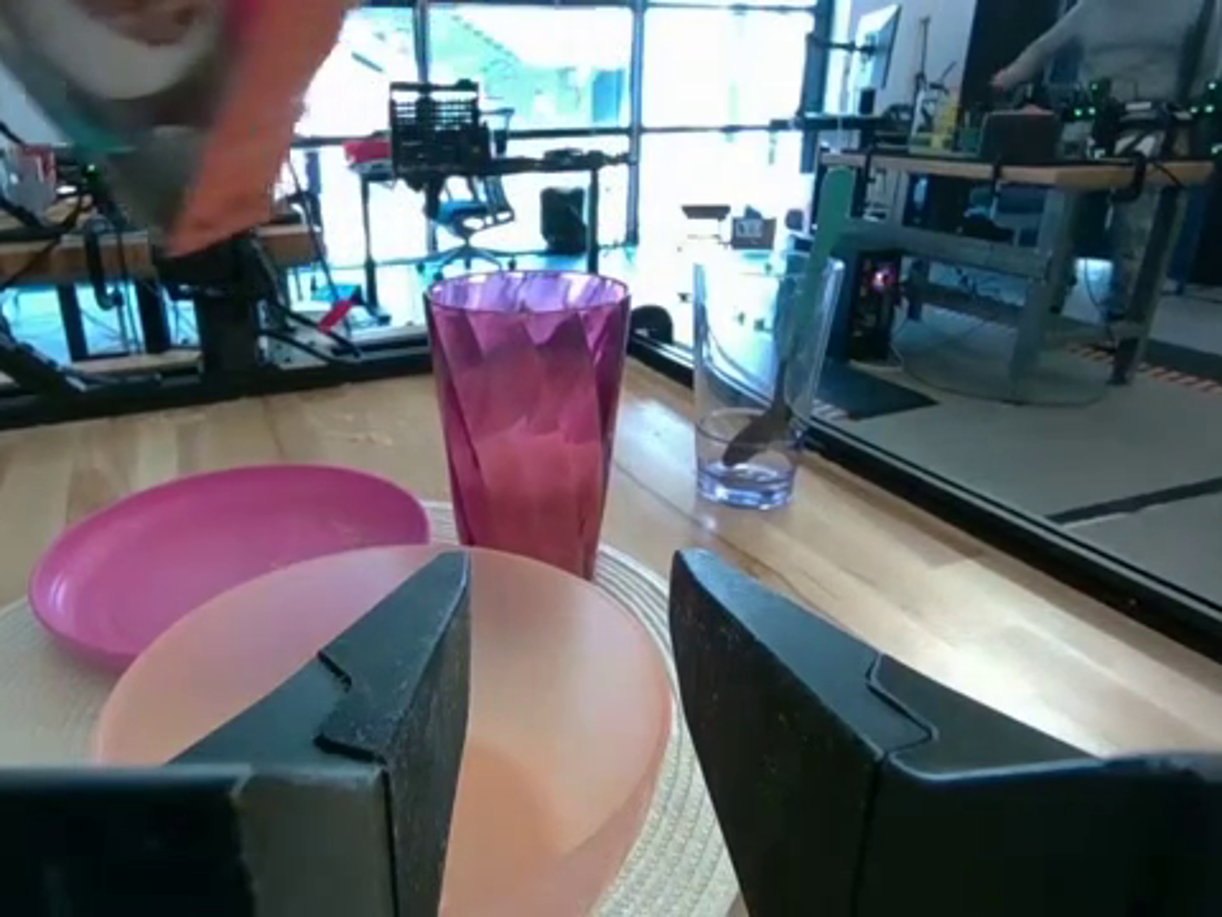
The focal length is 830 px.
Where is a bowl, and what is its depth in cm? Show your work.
Pixel: (235, 523)
Edge pixels: (39, 618), (377, 477)
Size in pixels = √((377 - 39)² + (618 - 477)²) = 366 px
Actual size ≈ 19.4 cm
Distance = focal length × actual size / size in pixels = 830 × 19.4 / 366 = 44.0 cm
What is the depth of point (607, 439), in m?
0.365
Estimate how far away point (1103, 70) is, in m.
3.035
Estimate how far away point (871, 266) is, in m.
3.421
